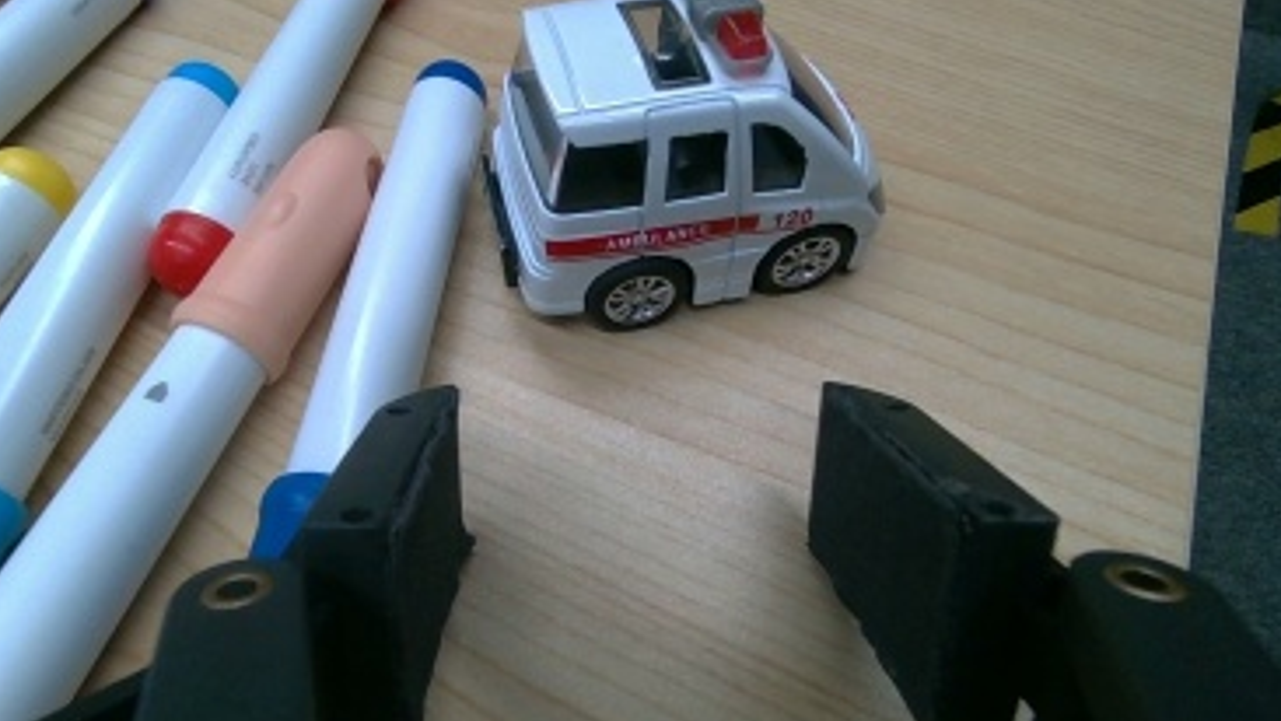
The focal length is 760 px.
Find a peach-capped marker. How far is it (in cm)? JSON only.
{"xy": [8, 670], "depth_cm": 8.7}
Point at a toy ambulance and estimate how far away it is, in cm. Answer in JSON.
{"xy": [684, 187], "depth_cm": 10.9}
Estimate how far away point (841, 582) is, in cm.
9.0
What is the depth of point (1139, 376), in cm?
12.2
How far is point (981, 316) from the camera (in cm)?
12.9
